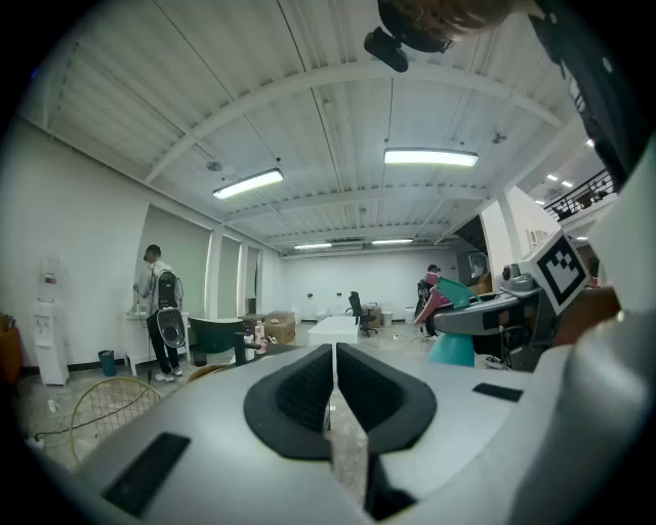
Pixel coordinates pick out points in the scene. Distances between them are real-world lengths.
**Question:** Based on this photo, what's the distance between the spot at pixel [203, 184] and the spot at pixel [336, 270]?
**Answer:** 4.26 meters.

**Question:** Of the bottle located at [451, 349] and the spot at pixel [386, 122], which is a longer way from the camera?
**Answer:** The spot at pixel [386, 122].

